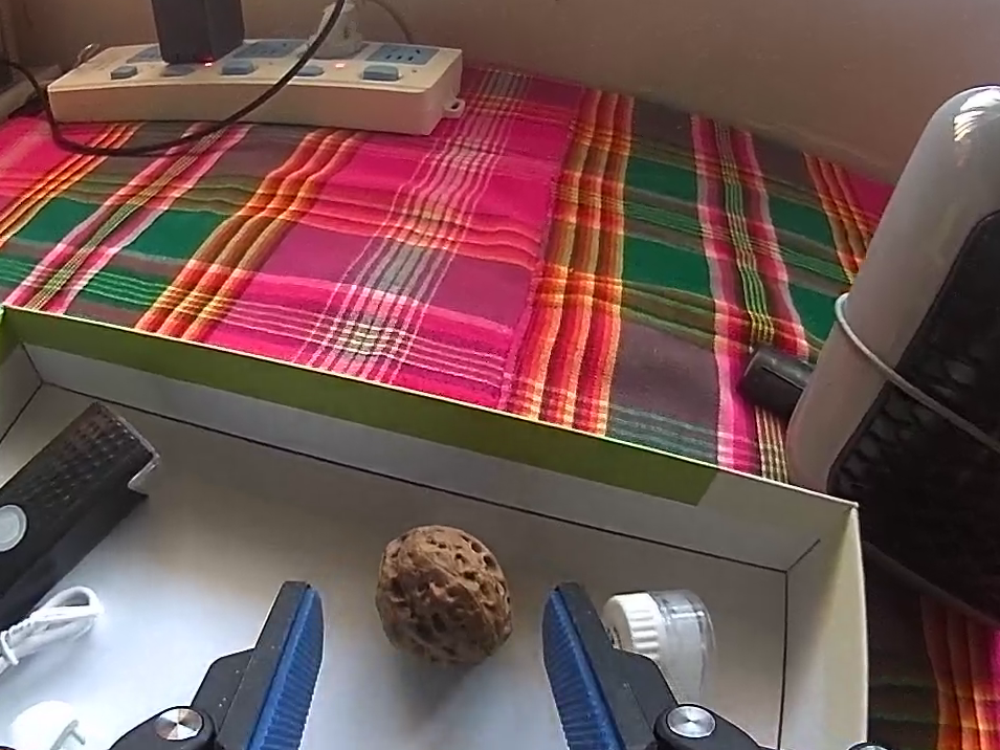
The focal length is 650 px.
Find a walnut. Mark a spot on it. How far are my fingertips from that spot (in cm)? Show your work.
Where the fingertips would meet: pixel (431, 615), depth ≈ 12.9 cm
Walnut: pixel (445, 607), depth ≈ 12.2 cm
Ahead = object depth − fingertip depth = 12.2 − 12.9 = -0.7 cm
Right of the fingertips ≈ 0.3 cm
Down from the fingertips ≈ -0.4 cm
Total distance = √(ahead² + right² + down²) = √((-0.7)² + 0.3² + (-0.4)²) = 0.9 cm
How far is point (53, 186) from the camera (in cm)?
27.7
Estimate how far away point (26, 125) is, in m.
0.338
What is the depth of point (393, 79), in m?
0.283
